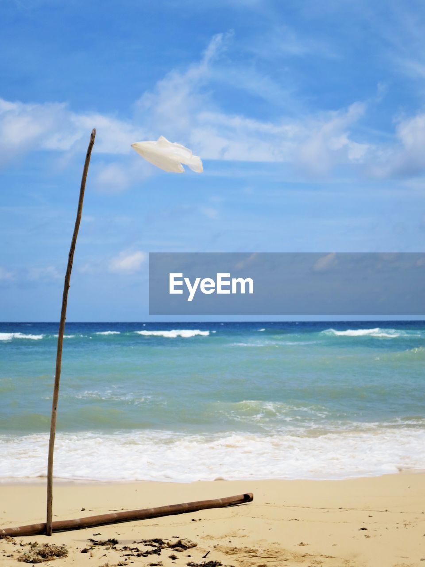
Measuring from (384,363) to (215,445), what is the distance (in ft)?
43.5

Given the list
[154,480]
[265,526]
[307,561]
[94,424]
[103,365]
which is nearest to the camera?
[307,561]

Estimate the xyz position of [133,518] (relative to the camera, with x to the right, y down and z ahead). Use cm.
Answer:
(-68, 201, 436)

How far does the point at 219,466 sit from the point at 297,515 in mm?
2260

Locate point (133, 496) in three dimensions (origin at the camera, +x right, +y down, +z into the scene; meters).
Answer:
(-0.82, 2.20, 5.25)

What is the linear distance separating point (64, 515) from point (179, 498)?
1.16m

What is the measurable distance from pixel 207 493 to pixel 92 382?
9.68m

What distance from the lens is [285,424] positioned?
9414 millimetres

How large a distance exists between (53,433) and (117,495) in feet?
5.72

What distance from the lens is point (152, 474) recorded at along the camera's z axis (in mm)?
6258

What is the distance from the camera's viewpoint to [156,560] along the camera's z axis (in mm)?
3494

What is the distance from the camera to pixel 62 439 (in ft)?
26.9

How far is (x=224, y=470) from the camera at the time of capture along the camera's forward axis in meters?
6.46

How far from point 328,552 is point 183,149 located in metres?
3.14

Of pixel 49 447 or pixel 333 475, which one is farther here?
pixel 333 475

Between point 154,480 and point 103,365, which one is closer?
point 154,480

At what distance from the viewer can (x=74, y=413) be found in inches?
396

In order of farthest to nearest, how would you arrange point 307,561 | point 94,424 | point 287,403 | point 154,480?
point 287,403 → point 94,424 → point 154,480 → point 307,561

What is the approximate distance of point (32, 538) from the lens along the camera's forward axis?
390cm

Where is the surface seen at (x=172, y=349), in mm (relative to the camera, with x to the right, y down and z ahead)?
(-2081, 3438, 26484)

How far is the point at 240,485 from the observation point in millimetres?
5676

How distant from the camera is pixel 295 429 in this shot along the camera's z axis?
29.6ft

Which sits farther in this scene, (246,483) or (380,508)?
(246,483)
